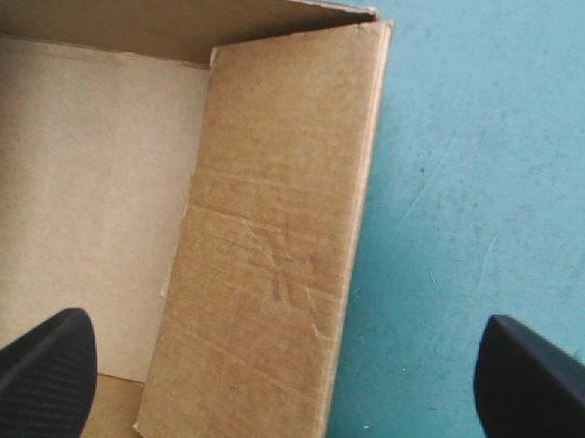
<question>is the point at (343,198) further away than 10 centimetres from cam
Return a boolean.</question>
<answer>True</answer>
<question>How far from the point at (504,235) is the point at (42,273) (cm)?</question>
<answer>25 centimetres.</answer>
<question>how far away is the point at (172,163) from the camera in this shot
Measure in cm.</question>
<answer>30 centimetres.</answer>
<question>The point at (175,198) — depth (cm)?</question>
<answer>30 centimetres.</answer>
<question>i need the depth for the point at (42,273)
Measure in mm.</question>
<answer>307 millimetres.</answer>
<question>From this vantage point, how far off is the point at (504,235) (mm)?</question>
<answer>279 millimetres.</answer>
